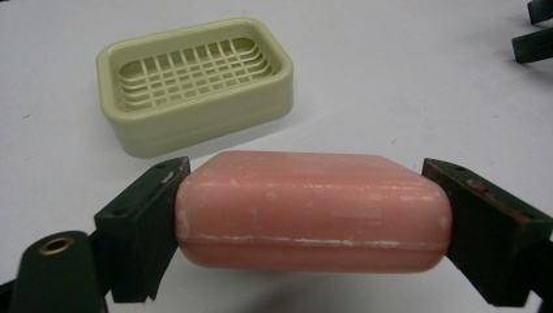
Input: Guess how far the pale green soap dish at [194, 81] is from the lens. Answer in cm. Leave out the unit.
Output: 20.0
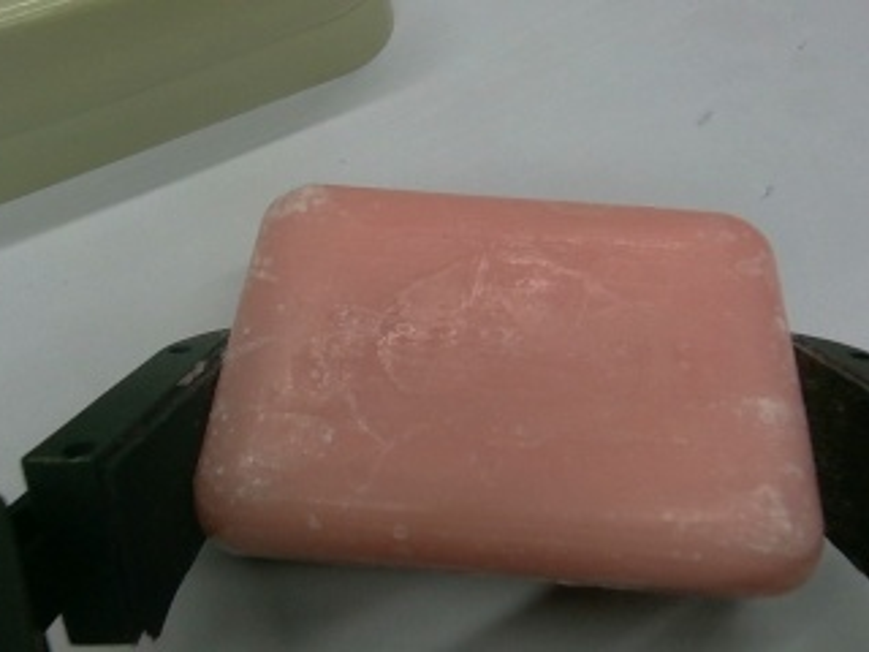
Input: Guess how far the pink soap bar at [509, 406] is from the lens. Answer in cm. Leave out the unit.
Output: 6.9
